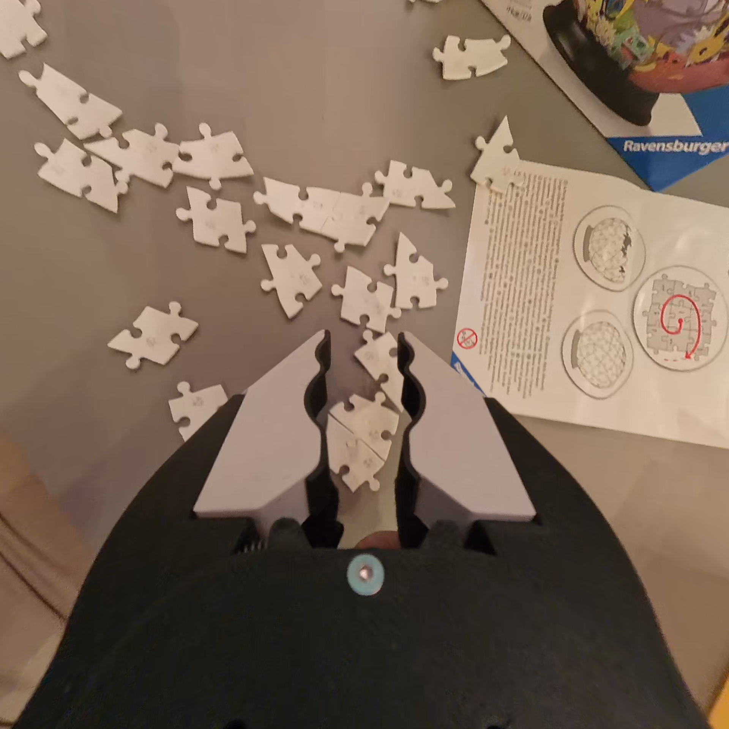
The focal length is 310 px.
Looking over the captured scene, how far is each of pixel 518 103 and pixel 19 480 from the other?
14.78 inches

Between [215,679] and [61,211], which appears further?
[61,211]

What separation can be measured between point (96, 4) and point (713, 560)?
0.469 metres

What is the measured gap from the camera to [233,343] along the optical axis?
0.536 feet

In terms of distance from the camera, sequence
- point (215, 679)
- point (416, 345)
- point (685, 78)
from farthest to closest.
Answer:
point (685, 78) → point (416, 345) → point (215, 679)

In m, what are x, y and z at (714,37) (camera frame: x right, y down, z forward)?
(0.151, -0.141, 0.132)

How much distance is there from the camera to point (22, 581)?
0.589 ft

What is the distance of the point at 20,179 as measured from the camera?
154mm

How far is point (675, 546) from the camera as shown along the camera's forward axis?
0.184 meters

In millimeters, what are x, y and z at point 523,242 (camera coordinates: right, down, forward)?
(95, -73, 182)

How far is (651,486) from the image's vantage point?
18.4 centimetres

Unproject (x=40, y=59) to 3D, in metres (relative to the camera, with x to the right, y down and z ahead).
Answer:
(-0.166, -0.157, 0.157)

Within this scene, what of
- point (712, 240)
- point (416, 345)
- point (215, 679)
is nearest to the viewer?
point (215, 679)

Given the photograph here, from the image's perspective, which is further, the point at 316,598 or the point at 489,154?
the point at 489,154

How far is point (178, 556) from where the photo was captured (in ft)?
0.181

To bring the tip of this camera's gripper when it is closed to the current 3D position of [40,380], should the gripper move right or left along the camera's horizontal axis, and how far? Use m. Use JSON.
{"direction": "left", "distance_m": 0.163}

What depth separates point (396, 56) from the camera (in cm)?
17.7

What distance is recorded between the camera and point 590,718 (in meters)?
0.037

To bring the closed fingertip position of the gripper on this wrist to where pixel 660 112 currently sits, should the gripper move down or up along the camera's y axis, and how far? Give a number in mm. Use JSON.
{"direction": "up", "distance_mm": 118}

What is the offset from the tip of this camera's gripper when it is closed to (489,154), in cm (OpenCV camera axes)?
(7.2, -10.7, 2.6)

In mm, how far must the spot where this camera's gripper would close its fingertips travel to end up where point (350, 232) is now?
60

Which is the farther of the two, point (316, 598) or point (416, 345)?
point (416, 345)

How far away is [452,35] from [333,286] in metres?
0.167

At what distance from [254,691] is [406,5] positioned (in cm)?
29.0

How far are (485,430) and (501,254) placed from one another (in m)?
0.137

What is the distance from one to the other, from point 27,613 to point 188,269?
0.744 feet

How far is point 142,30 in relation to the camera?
0.163 m
